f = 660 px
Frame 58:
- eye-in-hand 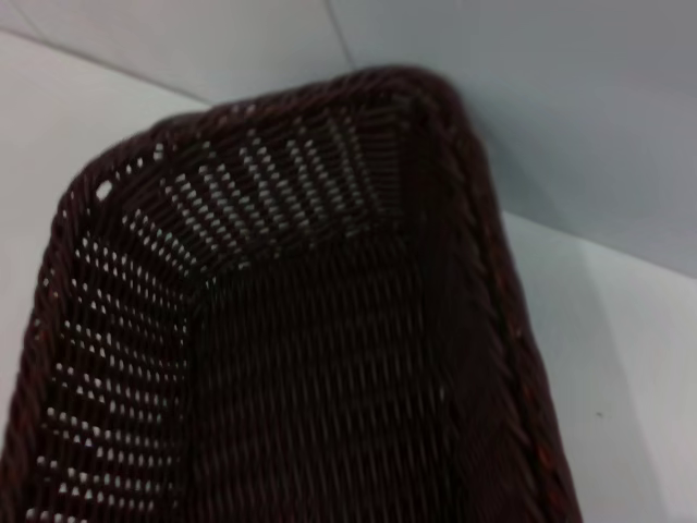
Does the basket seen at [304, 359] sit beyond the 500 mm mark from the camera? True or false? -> false
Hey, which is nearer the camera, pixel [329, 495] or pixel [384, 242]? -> pixel [329, 495]
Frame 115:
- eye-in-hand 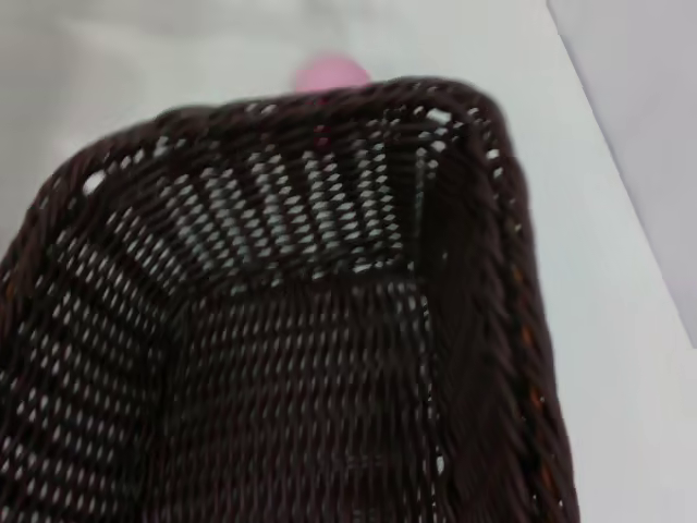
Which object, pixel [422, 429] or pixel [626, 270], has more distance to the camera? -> pixel [626, 270]
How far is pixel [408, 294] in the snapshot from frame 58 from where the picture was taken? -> 424 mm
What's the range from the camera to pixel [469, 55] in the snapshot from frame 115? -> 601 mm
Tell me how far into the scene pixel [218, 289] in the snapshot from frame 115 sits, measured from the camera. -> 426 mm
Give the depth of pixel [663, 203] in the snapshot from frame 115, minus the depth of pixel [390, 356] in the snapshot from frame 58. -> 95 mm
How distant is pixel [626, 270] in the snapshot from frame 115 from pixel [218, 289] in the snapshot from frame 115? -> 298 mm
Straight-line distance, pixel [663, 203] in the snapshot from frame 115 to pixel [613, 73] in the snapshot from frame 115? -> 132 mm
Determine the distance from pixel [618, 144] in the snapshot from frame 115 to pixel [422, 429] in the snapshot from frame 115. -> 326 mm
